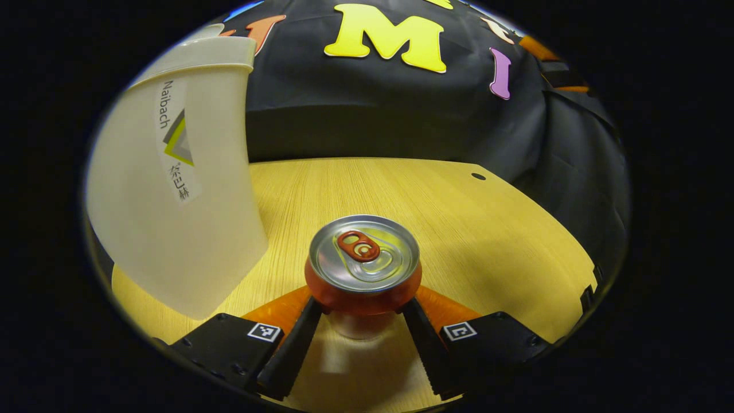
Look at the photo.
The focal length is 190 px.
Question: What's the front-to-back distance from the orange pop can located at column 363, row 269 to the wooden table located at column 487, row 230, relative to the camera, in cm? Use a full sentence.
Answer: The wooden table located at column 487, row 230 sits deeper in the scene than the orange pop can located at column 363, row 269, by 19.4 cm.

Question: How far from the camera would you say point column 258, row 106 is, in cm? Use a full sentence.
Answer: Point column 258, row 106 appears at a camera distance of 31.9 cm.

Question: Checking: how far is point column 230, row 234 from my camera right now, in cm? Use a full sentence.
Answer: Looking through the camera, point column 230, row 234 is about 13.7 cm away.

Question: Quick one: point column 349, row 328 nearer the lens than point column 340, row 136?
Answer: Yes

